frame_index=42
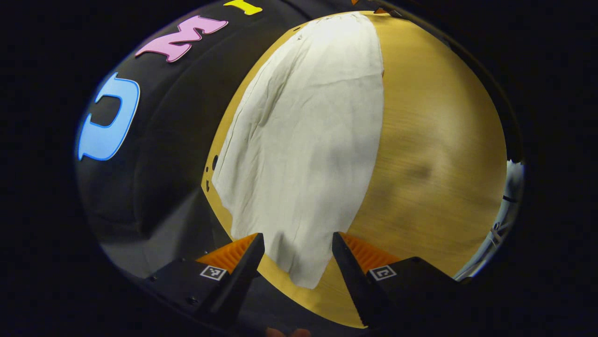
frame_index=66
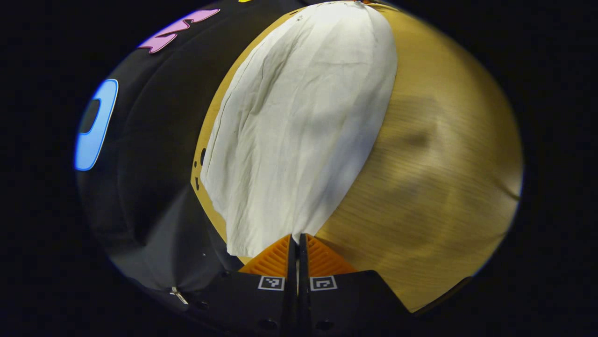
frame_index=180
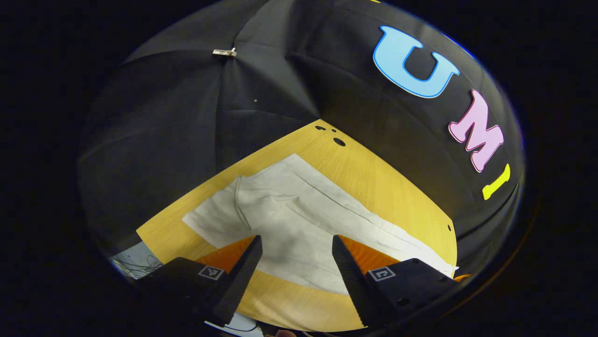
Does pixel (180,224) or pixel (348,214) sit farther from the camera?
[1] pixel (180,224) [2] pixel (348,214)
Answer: [2]
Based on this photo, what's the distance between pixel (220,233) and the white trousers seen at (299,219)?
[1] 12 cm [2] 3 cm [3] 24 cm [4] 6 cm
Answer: [1]
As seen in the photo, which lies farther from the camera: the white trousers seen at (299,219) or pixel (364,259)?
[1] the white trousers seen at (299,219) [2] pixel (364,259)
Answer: [1]
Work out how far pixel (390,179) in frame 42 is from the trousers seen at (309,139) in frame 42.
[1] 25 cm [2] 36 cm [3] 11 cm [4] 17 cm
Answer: [3]
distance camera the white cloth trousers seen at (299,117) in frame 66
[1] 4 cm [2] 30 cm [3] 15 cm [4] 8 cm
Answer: [3]
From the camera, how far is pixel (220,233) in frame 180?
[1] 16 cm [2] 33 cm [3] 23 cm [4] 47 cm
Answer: [1]
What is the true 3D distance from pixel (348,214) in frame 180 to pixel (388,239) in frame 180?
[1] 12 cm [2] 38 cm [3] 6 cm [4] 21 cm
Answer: [1]
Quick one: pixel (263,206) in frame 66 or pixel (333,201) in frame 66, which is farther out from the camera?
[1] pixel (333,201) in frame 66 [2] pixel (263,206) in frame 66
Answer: [2]
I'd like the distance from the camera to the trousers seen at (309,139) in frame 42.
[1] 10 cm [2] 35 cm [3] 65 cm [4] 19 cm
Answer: [4]
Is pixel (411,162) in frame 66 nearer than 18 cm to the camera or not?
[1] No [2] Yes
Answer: [2]
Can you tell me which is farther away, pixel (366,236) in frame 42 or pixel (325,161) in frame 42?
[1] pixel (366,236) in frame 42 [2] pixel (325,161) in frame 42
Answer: [2]
